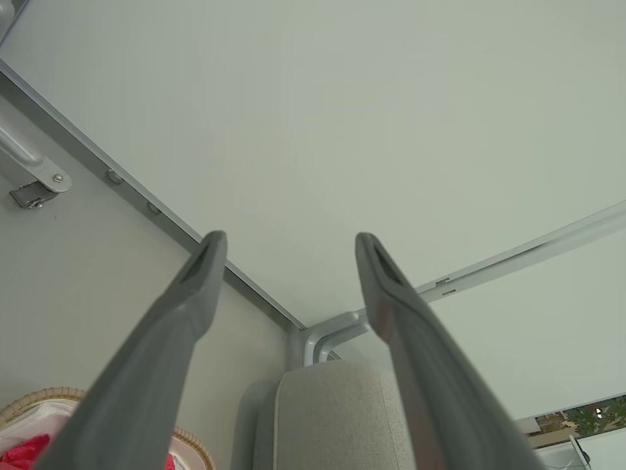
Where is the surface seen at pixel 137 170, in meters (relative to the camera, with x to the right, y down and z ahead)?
(-0.350, -0.131, 0.598)

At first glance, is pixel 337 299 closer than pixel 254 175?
No

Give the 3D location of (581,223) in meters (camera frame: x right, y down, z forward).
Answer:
(0.564, -0.024, 0.700)

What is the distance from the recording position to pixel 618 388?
120.7cm

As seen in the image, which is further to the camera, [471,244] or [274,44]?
[471,244]

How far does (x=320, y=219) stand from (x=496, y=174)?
35.0 cm

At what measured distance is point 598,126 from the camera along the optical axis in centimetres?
56.2

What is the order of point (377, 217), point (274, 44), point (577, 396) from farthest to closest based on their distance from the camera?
point (577, 396)
point (377, 217)
point (274, 44)

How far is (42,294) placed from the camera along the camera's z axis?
1.470 ft

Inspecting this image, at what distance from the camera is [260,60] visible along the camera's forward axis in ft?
1.579

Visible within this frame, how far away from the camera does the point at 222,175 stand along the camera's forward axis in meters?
0.613

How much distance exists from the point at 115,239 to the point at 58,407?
1.217 feet

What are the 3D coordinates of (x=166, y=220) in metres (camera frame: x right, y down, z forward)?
(-0.362, -0.037, 0.756)

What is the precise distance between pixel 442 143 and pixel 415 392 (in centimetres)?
59.6

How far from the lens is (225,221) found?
2.261 ft

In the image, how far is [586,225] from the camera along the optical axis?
0.697m

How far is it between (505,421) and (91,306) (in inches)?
24.26

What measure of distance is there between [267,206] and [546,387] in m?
1.284

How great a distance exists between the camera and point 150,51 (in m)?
0.463

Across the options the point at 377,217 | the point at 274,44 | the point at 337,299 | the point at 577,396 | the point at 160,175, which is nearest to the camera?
the point at 274,44

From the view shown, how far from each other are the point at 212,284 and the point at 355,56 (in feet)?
1.644

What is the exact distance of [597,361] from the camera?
3.671 feet

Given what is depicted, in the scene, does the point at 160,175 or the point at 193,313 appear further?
the point at 160,175
